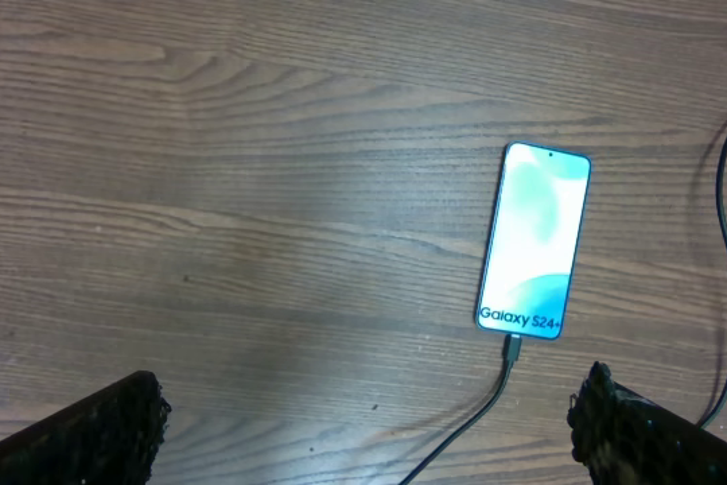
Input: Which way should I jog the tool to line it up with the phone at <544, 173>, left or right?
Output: right
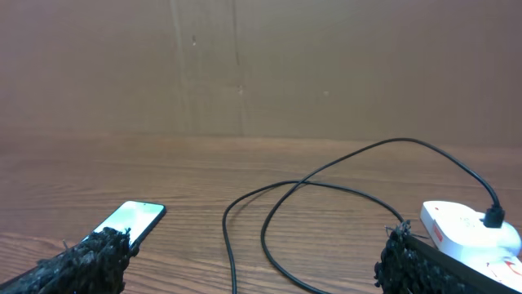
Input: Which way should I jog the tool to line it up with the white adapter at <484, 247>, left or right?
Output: right
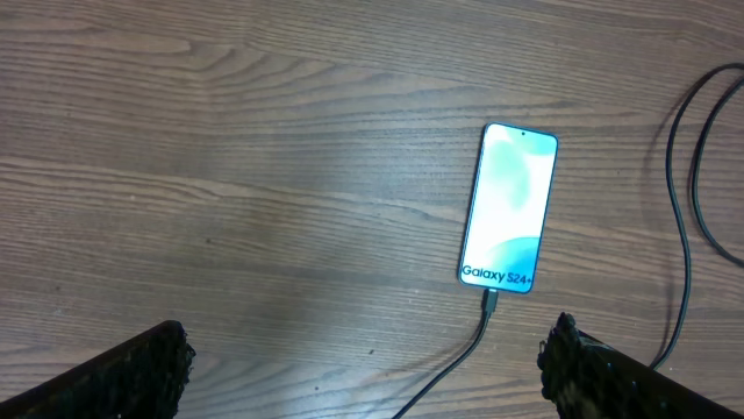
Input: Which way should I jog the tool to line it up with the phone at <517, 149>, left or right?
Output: right
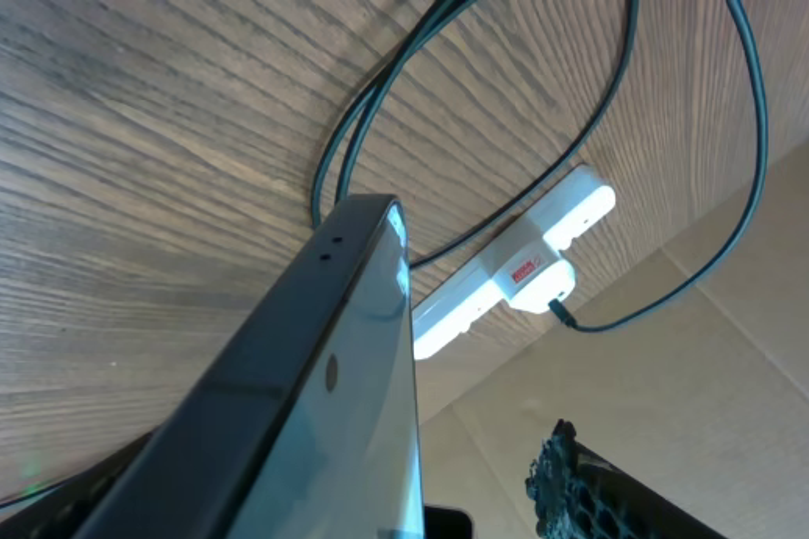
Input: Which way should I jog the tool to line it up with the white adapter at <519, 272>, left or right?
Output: right
